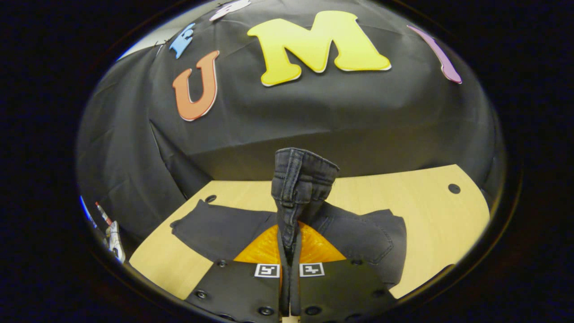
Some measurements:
which of the point at (355, 104) and the point at (318, 270) does the camera see from farther away
The point at (355, 104)
Is the point at (407, 208) more in the foreground than the point at (169, 146)? (yes/no)
Yes
What's the distance to the point at (262, 157) from the camera position in m?
0.482 metres
